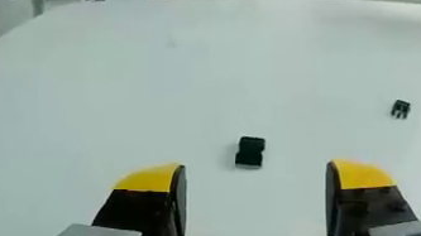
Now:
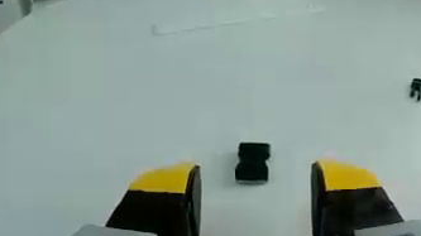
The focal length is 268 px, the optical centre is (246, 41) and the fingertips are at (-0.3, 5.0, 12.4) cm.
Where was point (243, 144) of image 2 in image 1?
[243, 138]
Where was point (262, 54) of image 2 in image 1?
[265, 69]
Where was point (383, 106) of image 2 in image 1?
[366, 121]
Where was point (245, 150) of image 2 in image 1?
[245, 143]
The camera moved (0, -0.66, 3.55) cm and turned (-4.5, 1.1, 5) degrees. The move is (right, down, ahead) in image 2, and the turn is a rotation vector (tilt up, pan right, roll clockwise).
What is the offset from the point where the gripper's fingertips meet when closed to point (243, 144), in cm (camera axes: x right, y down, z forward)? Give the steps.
Match in image 1: (243, 138)
Lens distortion: small
Corrected for the turn = (243, 138) rotated by (4.5, -1.1, -5) degrees = (245, 115)
Shift in y = 115 − 144 = -29 px
Pixels from centre = 115 − 41 = 74 px
Depth = (focal length × move down − pixels from centre × move ahead) ÷ shift = (268 × (-0.66) − 74 × 3.55) ÷ (-29) = (-176.88 − 262.7) ÷ (-29) = -439.58 ÷ (-29) = 15.2 cm
Right of the camera ≈ -0.2 cm
Down from the camera ≈ 6.2 cm
From the fingertips = (right, down, depth) − fingertips = (-0.2, 6.2, 15.2) − (-0.3, 5.0, 12.4) = (0.1, 1.2, 2.8) cm
Is that point where the fingertips would close? no
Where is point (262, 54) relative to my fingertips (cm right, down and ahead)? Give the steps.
Match in image 1: (265, 69)
Lens distortion: small
Corrected for the turn = (265, 69) rotated by (4.5, -1.1, -5) degrees = (261, 46)
Shift in y = 46 − 54 = -8 px, too small to triangulate
Estimated depth ≈ 29.8 cm
Right of the camera = (x − centre x) × depth ÷ focal length = (262 − 246) × 29.8 ÷ 268 = 1.8 cm
Down from the camera = (y − centre y) × depth ÷ focal length = (54 − 41) × 29.8 ÷ 268 = 1.4 cm
From the fingertips = (right, down, depth) − fingertips = (1.8, 1.4, 29.8) − (-0.3, 5.0, 12.4) = (2.1, -3.6, 17.4) cm
Is that point where the fingertips would close? no
